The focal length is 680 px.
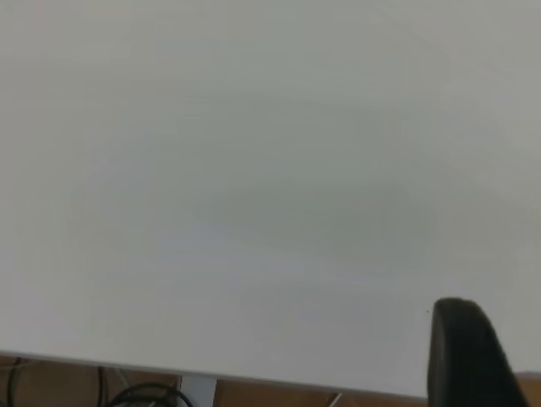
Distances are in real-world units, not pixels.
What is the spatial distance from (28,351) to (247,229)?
0.159 meters

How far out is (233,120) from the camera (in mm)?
522

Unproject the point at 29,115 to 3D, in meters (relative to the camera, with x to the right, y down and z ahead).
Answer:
(-0.182, -0.067, 0.527)

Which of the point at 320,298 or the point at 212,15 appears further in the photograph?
the point at 212,15

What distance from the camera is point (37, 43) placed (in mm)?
557

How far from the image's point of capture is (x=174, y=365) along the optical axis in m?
0.434

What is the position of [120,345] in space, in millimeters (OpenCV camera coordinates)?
(-95, 90, 442)

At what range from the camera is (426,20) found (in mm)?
562

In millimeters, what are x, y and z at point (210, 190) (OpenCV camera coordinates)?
(-43, -9, 495)

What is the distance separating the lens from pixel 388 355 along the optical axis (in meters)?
0.436

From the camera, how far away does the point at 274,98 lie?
1.742 feet

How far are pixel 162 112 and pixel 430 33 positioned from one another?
22.8cm

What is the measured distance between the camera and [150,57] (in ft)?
1.800

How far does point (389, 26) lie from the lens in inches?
22.07

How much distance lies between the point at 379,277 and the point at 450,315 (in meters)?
0.349

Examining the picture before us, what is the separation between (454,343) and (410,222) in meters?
0.383

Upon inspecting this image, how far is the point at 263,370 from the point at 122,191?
0.165 meters

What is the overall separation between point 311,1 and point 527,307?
0.989 feet

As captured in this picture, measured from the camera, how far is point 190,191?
49.5 centimetres
